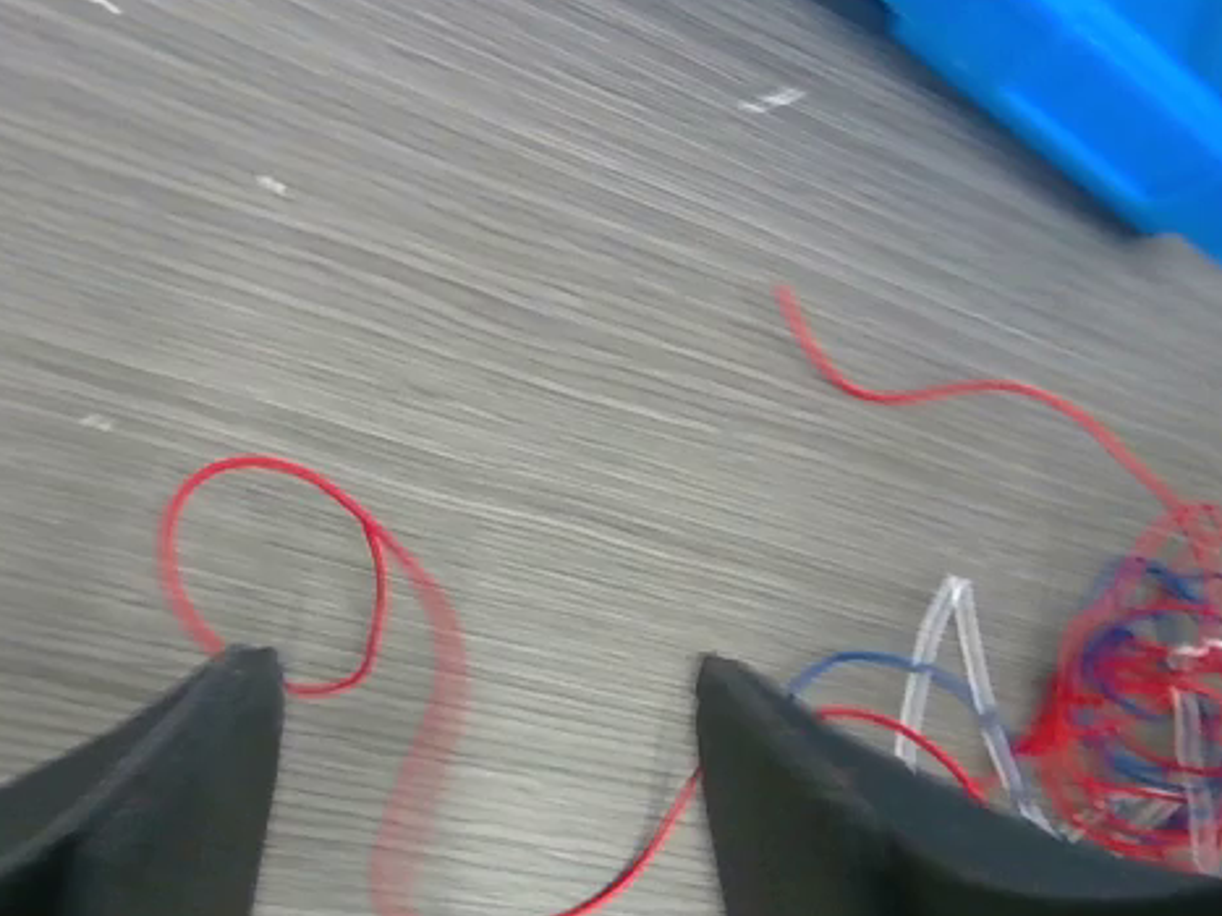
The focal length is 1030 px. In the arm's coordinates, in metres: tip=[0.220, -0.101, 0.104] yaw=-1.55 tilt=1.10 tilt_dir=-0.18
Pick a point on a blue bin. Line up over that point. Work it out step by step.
Blue bin: at (1163, 56)
Going straight down, the gripper lands at: (342, 705)
Error right in the image ≈ 0.221 m
Error up in the image ≈ 0.184 m
Image right, in the arm's axes = (cos(yaw), sin(yaw)) = (cos(-1.55), sin(-1.55)) = (0.021, -1.000)
Image up, in the arm's axes = (-sin(yaw), cos(yaw)) = (1.000, 0.021)
Move = error right · image right + error up · image up = 0.221 · (0.021, -1.000) + 0.184 · (1.000, 0.021) = (0.189, -0.217) m
Target = tip + move = (0.220, -0.101) + (0.189, -0.217) = (0.409, -0.318) m
Length of the move = √(0.189² + (-0.217)²) = 0.288 m
Lined up already (within 0.02 m)? 0.288 ≥ 0.02, so no
